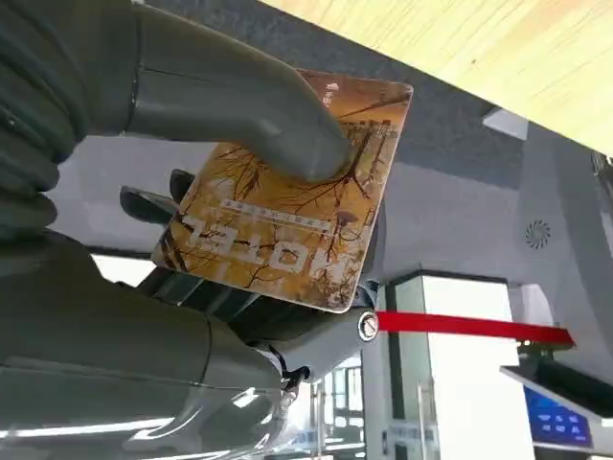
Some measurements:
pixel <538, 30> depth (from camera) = 10.3 inches
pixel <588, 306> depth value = 43.5 inches
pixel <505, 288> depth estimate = 167.0 inches
